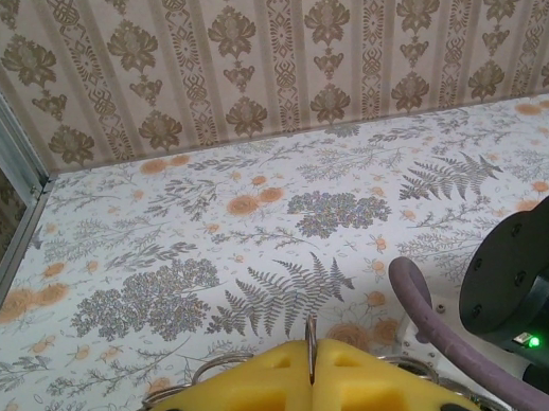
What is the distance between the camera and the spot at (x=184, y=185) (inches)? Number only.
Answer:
23.7
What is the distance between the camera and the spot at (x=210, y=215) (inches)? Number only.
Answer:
21.4
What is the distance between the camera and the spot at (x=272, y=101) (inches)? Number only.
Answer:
26.8
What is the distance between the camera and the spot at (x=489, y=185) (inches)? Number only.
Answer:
20.7
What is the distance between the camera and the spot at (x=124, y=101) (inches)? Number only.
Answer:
25.6
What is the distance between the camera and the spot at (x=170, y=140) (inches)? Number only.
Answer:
27.7
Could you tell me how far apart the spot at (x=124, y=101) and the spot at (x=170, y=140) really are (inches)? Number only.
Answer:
3.7
